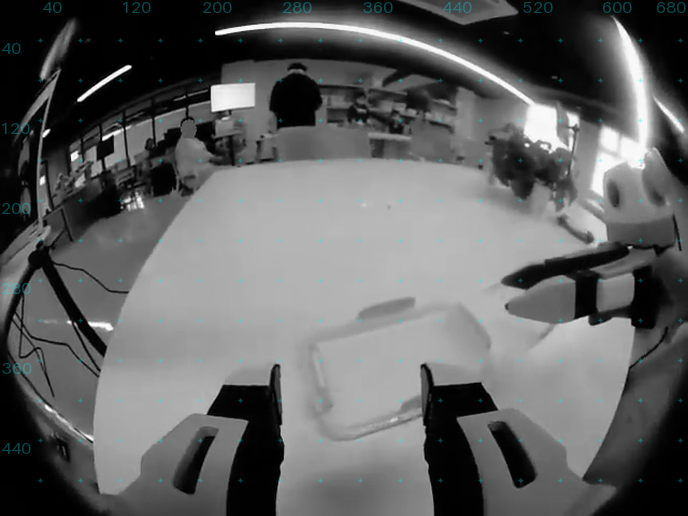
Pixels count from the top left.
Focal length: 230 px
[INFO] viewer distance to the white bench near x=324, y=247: 34.7 cm
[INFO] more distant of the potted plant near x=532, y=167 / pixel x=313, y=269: the potted plant near x=532, y=167
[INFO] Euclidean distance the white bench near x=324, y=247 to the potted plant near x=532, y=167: 69.1 cm
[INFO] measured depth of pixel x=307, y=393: 16.2 cm
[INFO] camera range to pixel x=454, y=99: 387.4 cm
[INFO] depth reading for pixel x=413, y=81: 357.1 cm
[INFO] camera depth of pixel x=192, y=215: 45.2 cm
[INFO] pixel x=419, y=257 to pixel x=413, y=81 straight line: 508.3 cm
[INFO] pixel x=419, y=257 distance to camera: 33.5 cm
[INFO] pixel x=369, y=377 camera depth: 17.7 cm
